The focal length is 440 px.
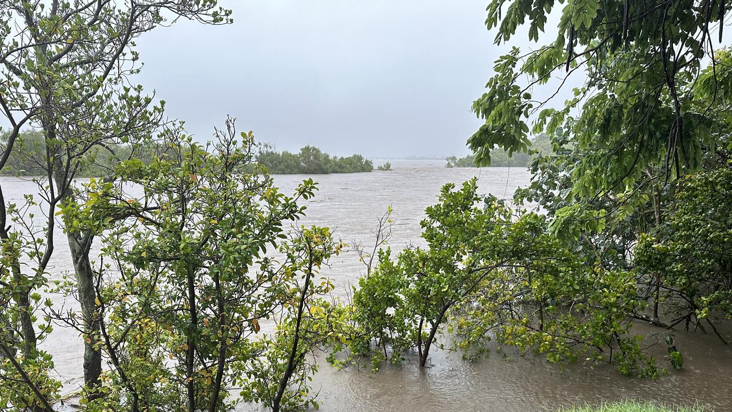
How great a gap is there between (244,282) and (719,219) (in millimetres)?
3664

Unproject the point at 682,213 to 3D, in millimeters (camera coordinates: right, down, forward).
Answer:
(2689, 66, 3707)

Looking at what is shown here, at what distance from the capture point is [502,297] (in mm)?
4480

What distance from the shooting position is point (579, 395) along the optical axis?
3529 millimetres

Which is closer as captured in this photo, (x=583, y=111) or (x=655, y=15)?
(x=655, y=15)

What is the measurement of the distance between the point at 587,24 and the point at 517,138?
105cm

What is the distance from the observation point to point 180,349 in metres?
2.75

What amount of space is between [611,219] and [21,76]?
556cm

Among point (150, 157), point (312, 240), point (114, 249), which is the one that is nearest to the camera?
point (114, 249)

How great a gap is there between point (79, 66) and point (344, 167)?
36.0 m

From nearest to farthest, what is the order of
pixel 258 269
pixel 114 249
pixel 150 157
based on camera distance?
pixel 114 249 < pixel 150 157 < pixel 258 269

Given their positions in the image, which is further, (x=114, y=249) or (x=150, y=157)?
(x=150, y=157)

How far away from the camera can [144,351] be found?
2.88 m

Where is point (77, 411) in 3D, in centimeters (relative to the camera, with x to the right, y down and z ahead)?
(-215, 153, 326)

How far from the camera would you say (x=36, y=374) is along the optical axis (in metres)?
2.58

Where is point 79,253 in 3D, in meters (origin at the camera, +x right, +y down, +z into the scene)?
(-2.22, 0.37, 3.38)

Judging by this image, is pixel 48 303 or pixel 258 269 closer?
pixel 48 303

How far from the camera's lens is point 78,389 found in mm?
3936

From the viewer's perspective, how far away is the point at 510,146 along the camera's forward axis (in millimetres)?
3275

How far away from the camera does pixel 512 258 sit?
378cm

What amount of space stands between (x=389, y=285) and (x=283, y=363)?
1.17m

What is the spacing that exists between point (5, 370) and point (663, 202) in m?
6.27

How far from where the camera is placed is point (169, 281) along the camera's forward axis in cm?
254
